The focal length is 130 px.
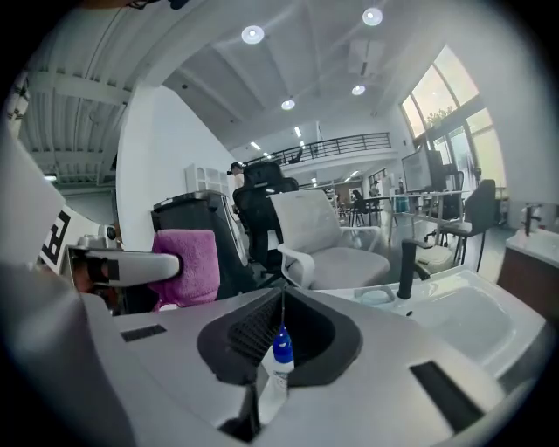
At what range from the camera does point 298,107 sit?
4.45 metres

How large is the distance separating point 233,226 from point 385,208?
4.26 metres

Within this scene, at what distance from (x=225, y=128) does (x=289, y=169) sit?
3.40 m

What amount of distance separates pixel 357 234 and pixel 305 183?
574.2 cm

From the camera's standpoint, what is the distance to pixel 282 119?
4787 mm

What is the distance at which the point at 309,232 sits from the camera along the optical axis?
0.85 meters

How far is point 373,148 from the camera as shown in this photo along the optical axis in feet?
14.50

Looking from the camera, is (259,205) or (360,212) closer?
(259,205)

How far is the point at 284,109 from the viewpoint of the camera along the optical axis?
4483mm

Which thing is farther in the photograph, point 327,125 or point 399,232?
point 327,125

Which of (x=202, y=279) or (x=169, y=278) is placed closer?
(x=169, y=278)

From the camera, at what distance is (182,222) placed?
2.797 ft

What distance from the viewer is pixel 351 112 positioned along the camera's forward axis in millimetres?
4269

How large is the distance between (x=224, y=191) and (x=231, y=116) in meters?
4.18

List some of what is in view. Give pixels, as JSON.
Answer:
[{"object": "small blue-capped soap dispenser", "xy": [276, 371]}]

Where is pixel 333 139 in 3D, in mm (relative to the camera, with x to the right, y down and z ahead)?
(2258, -3591, 4878)

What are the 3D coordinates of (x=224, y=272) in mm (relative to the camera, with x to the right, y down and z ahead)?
(-443, 392, 958)

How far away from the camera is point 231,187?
303.0 centimetres
